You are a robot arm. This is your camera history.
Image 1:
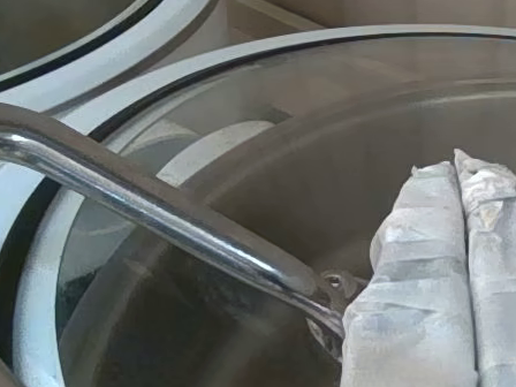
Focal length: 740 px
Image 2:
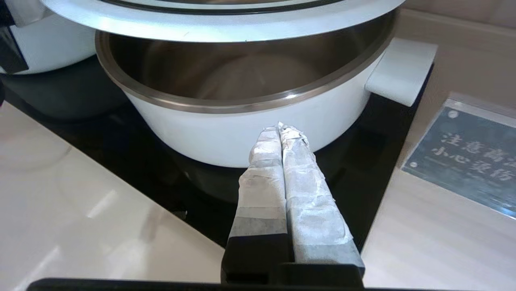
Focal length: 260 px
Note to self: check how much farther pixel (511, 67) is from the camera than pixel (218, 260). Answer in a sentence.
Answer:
The distance from the camera to pixel (511, 67) minus the distance to pixel (218, 260) comes out to 0.087 m.
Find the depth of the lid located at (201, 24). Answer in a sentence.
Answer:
The range from the camera to the lid located at (201, 24) is 0.154 m.
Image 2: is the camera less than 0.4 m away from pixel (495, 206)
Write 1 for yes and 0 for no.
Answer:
1
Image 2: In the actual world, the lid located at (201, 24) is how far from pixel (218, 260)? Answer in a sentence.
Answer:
The direct distance between the lid located at (201, 24) and pixel (218, 260) works out to 0.201 m.
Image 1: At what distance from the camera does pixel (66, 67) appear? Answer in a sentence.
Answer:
Relative to the camera, pixel (66, 67) sits at a depth of 0.387 m.
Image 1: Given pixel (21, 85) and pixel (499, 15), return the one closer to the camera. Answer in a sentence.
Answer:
Looking at pixel (21, 85) and pixel (499, 15), what sits nearer the lens is pixel (21, 85).
